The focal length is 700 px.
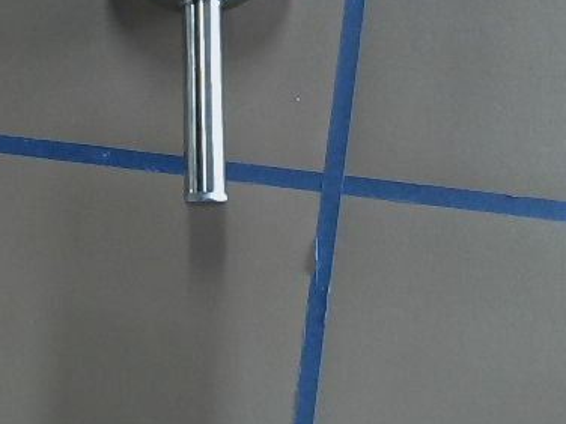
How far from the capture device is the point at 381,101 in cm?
35.7

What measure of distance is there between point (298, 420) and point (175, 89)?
17.9 centimetres

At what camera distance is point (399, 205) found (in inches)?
14.03

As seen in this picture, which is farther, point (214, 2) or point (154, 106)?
point (154, 106)

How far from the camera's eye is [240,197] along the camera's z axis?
355 mm

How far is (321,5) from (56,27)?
0.140 metres

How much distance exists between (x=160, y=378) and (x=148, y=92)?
147 mm

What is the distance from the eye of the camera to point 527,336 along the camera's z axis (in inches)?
14.05

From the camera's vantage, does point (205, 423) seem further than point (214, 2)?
Yes

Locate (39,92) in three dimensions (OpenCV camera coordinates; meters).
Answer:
(-0.128, -0.063, 0.354)

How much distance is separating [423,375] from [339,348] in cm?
4.3

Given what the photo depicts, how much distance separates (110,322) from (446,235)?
17.5 centimetres

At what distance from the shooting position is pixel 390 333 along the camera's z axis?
1.167ft

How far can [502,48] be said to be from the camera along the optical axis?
0.358 m

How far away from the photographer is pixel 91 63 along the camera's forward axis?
1.164 ft

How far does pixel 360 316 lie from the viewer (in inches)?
14.00

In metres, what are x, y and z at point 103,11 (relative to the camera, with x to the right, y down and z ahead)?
(-0.094, -0.106, 0.355)

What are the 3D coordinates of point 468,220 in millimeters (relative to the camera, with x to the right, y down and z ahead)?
(92, 4, 357)

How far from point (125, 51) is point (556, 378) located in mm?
270

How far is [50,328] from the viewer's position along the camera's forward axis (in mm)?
353
